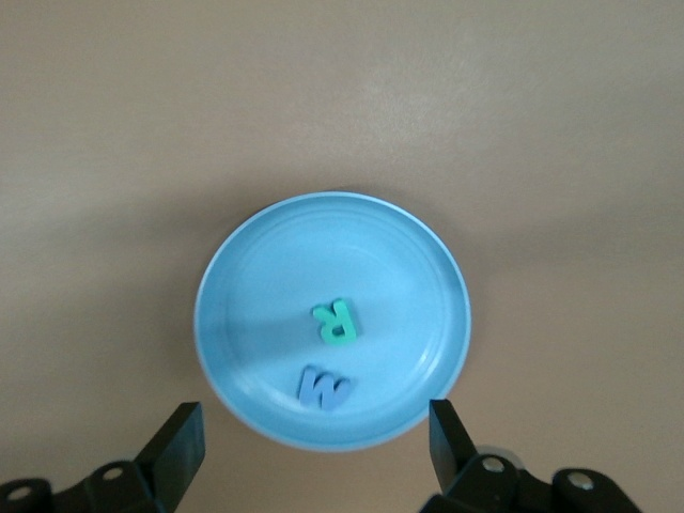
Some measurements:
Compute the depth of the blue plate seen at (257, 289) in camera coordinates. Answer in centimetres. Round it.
approximately 31 cm

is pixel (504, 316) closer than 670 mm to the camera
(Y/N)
Y

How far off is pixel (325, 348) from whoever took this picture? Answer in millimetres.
approximately 322 mm

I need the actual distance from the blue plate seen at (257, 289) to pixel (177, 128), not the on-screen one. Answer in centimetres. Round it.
approximately 13 cm

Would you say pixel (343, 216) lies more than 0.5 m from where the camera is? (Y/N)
N

